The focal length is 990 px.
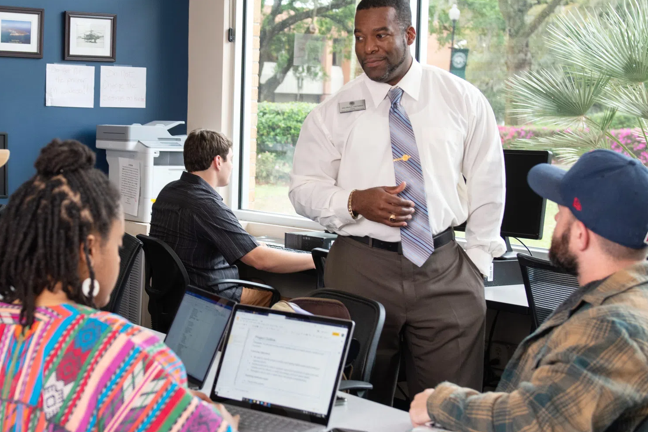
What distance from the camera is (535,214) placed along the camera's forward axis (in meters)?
4.12

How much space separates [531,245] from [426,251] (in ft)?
5.12

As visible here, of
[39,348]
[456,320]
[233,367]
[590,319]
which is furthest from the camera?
[456,320]

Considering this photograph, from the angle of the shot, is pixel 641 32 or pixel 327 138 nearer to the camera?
pixel 327 138

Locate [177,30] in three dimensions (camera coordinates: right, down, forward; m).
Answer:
(-0.92, -1.17, 6.16)

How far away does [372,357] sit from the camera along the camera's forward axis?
2.67m

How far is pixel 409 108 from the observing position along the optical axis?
3162 mm

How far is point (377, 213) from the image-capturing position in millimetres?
3003

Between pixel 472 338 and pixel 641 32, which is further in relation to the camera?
pixel 641 32

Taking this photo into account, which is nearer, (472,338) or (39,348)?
(39,348)

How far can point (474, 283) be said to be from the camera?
309cm

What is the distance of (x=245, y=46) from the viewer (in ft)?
19.6

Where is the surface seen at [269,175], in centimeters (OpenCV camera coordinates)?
(-33, -24, 589)

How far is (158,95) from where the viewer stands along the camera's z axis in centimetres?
610

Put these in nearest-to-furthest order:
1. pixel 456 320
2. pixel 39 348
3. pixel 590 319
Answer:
pixel 39 348
pixel 590 319
pixel 456 320

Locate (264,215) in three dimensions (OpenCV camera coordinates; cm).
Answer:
(-35, 0, 585)

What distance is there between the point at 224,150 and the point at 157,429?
265 centimetres

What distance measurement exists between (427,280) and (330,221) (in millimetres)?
396

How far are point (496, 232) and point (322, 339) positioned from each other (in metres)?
1.21

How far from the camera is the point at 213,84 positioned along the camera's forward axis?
6.03 meters

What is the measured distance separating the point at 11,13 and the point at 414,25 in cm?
225

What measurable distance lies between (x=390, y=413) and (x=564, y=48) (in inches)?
104

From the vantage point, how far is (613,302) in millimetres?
1915
